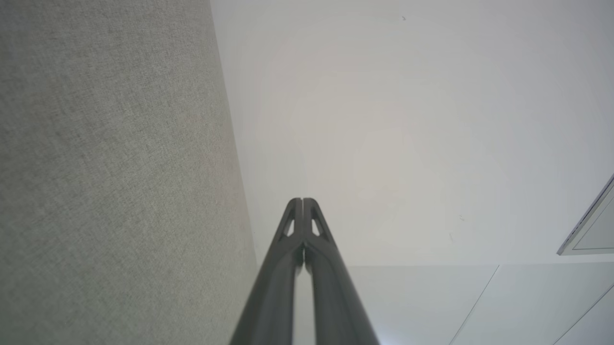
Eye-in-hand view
how far pixel x=179, y=125 from pixel x=99, y=99
Report lengths in mm. Roughly is fine.
Answer:
Approximately 85 millimeters.
Is the gap between the camera and pixel x=188, y=31 smaller than 400 millimeters?
Answer:
Yes.
Distance of pixel x=188, y=31 relative to pixel x=105, y=246? Report lengths in mm. Roughly is fine.
Answer:
Approximately 231 millimeters.
How far from pixel x=552, y=89 is pixel x=117, y=297? Report lengths in mm. Roughly is fine.
Answer:
Approximately 723 millimeters.
